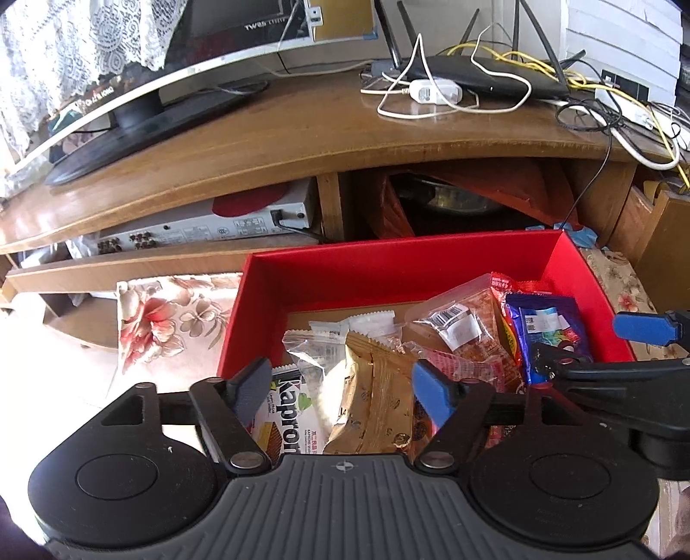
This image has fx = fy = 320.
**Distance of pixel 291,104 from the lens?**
That's 355mm.

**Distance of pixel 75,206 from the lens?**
That's 286mm.

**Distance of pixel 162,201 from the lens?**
That's 244mm.

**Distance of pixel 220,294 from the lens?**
That's 318mm.

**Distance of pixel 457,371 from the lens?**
That's 174mm.

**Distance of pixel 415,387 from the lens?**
That's 127mm.

